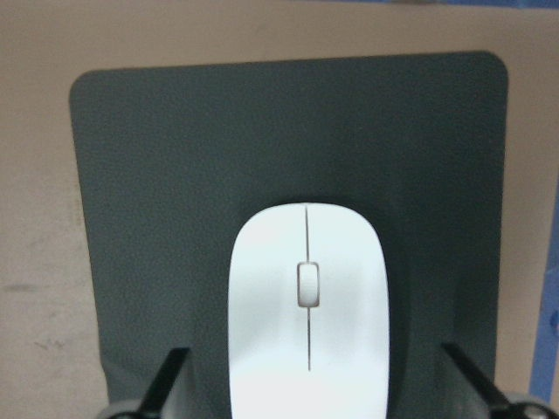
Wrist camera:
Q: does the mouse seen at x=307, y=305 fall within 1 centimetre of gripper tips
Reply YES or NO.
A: NO
